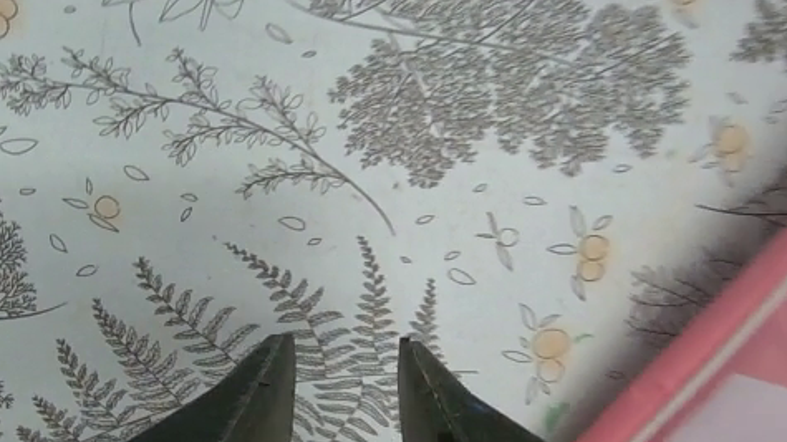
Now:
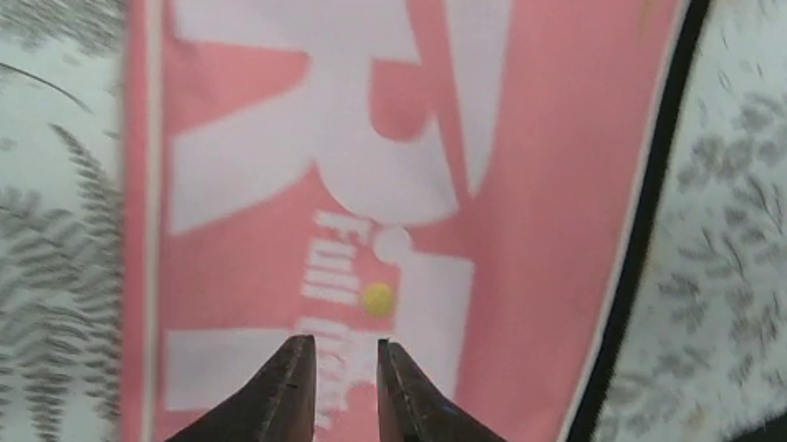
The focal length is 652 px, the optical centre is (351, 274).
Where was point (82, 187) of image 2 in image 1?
[362, 299]
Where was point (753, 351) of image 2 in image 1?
out of view
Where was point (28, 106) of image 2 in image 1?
[346, 217]
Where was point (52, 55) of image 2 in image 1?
[382, 179]
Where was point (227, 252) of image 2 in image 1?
hidden
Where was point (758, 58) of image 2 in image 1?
out of view
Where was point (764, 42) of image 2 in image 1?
out of view
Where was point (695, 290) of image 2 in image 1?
out of view
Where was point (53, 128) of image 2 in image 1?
[359, 241]
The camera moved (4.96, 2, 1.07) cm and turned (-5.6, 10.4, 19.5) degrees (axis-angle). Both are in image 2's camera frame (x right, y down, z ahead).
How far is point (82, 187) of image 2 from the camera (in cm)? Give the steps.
Same point in image 1: (362, 299)
Lens distortion: small
With the camera's turn undone = (362, 299) rotated by (5.6, -10.4, -19.5) degrees = (242, 251)
Disparity in x = 242 − 82 = 160 px
Pixels from centre = 242 − 351 = -109 px
Depth = (focal length × move right − pixels from centre × move ahead) / disparity = (652 × 4.96 − (-109) × 1.07) / 160 = (3233.92 − (-116.63)) / 160 = 3350.55 / 160 = 20.9 cm
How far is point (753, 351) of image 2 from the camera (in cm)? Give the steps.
Same point in image 1: out of view, so can't triangulate
Depth by eye ≈ 32.7 cm
